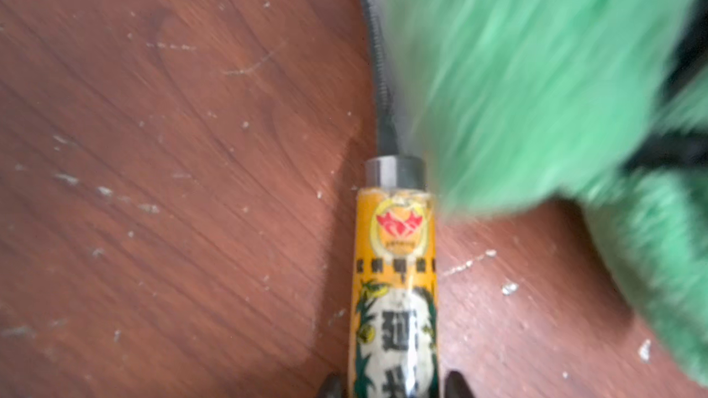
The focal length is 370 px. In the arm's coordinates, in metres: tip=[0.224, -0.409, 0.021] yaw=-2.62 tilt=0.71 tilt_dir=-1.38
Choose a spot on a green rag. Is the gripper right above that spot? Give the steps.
Green rag: at (535, 32)
Where the gripper would land: (396, 385)
Gap right in the image ≈ 0.005 m
Gap up in the image ≈ 0.061 m
Image right, in the arm's axes = (cos(yaw), sin(yaw)) = (cos(-2.62), sin(-2.62)) = (-0.867, -0.498)
Image up, in the arm's axes = (-sin(yaw), cos(yaw)) = (0.498, -0.867)
Move = gap right * image right + gap up * image up = 0.005 * (-0.867, -0.498) + 0.061 * (0.498, -0.867) = (0.026, -0.055) m
Goal = tip + move = (0.224, -0.409) + (0.026, -0.055) = (0.250, -0.464) m
Length of the move = sqrt(0.026^2 + (-0.055)^2) = 0.061 m
Lined up (within 0.02 m)? 0.061 >= 0.02, so no
